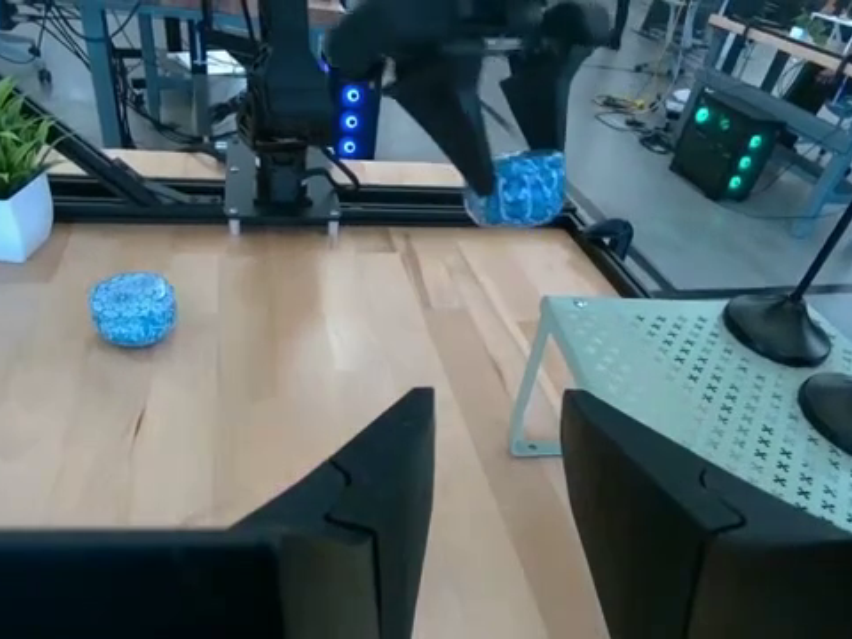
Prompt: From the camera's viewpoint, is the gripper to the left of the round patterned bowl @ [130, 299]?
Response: no

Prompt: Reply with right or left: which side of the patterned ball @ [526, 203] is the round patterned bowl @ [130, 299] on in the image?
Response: left

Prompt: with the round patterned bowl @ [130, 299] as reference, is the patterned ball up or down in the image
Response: up

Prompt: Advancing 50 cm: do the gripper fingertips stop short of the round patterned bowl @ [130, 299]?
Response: no

